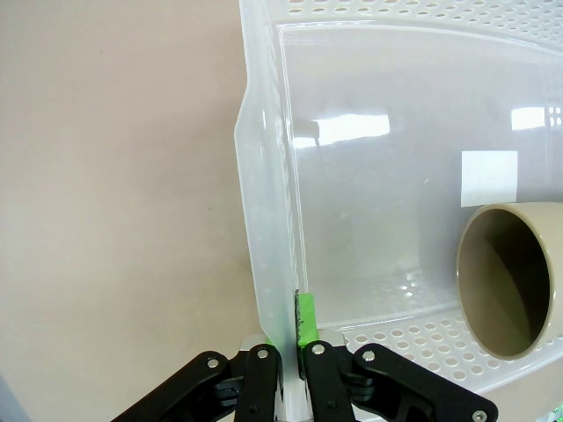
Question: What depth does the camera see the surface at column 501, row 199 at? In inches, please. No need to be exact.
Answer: 7 inches

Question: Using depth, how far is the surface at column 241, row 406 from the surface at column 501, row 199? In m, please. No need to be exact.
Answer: 0.21 meters

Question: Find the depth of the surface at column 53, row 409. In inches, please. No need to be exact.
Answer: 11 inches

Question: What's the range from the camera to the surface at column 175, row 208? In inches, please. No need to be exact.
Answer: 8 inches

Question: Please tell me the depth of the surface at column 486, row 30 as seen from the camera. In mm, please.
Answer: 153 millimeters

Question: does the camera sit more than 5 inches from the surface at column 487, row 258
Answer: yes

